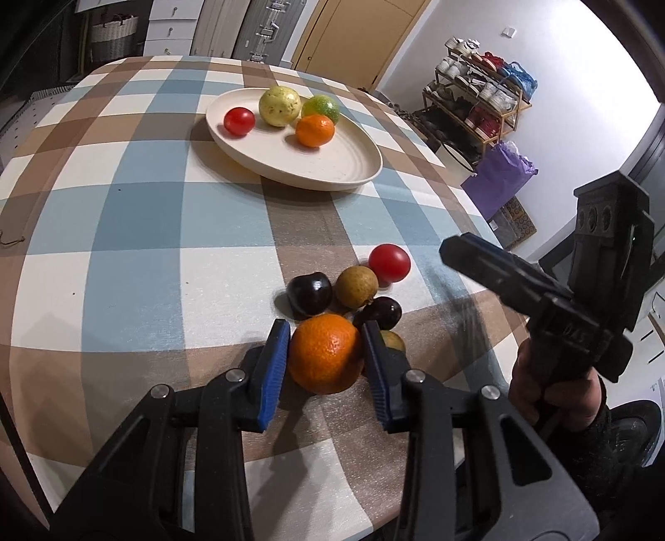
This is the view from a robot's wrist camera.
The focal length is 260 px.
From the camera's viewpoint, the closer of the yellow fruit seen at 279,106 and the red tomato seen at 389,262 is the red tomato.
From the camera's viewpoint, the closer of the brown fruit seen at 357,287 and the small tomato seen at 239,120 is the brown fruit.
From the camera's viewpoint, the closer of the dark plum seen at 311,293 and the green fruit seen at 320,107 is the dark plum.
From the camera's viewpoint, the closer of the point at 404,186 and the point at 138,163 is the point at 138,163.
